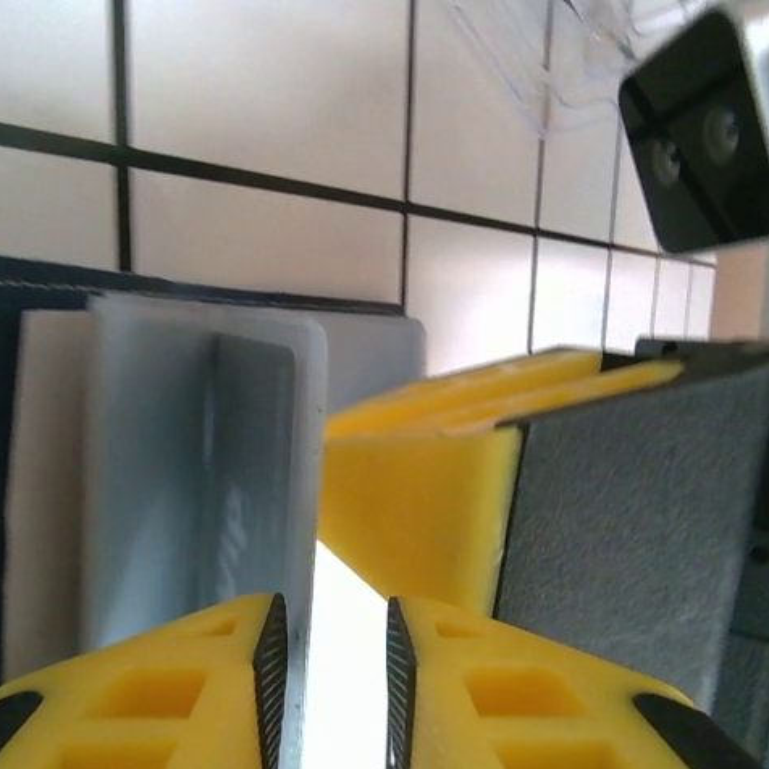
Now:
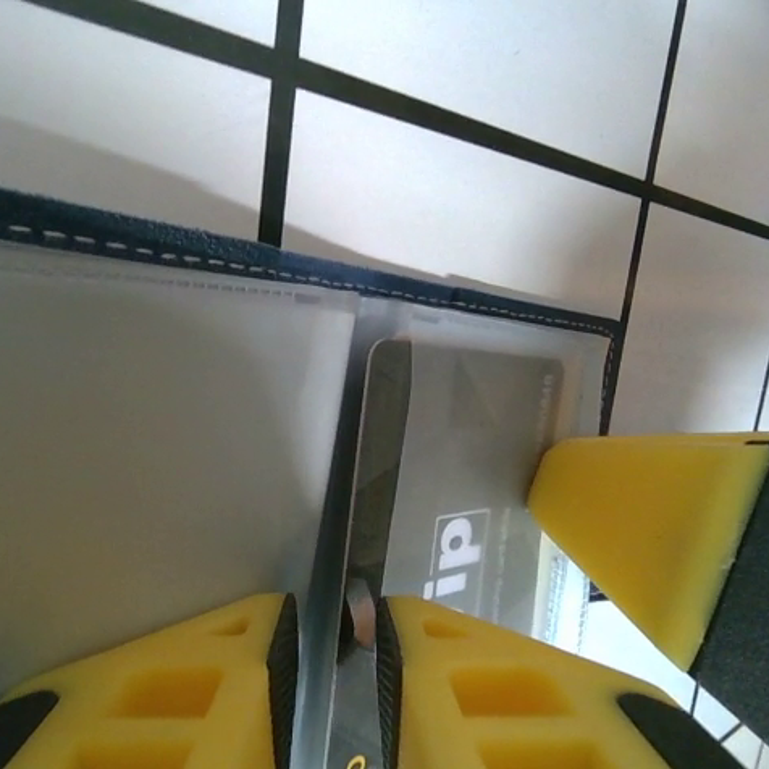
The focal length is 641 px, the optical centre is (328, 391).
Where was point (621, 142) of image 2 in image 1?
[379, 176]
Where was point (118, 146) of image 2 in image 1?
[17, 221]
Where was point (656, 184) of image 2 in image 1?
[412, 202]
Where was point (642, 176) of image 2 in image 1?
[400, 198]
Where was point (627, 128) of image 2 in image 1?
[382, 164]
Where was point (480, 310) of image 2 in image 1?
[285, 305]
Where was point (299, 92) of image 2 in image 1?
[133, 170]
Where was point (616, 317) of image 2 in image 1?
[397, 301]
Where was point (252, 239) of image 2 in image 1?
[115, 273]
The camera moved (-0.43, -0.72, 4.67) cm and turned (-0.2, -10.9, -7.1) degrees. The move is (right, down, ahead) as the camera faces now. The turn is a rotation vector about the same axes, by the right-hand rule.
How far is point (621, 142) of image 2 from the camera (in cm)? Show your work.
Match in image 1: (379, 176)
Lens distortion: small
Without the rotation = (379, 176) rotated by (0.2, 10.9, 7.1) degrees = (533, 181)
Shift in x = 533 - 621 = -88 px
Pixels from centre = 533 - 328 = 205 px
Depth = (focal length * move right - pixels from centre * move ahead) / shift = (641 * (-0.43) - 205 * 4.67) / (-88) = (-275.63 - 957.35) / (-88) = -1232.98 / (-88) = 14.0 cm
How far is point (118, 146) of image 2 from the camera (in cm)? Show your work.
Match in image 1: (17, 221)
Lens distortion: small
Without the rotation = (17, 221) rotated by (0.2, 10.9, 7.1) degrees = (177, 202)
Shift in x = 177 - 118 = 59 px
Pixels from centre = 177 - 328 = -151 px
Depth = (focal length * move right - pixels from centre * move ahead) / shift = (641 * (-0.43) - (-151) * 4.67) / 59 = (-275.63 - (-705.17)) / 59 = 429.54 / 59 = 7.3 cm
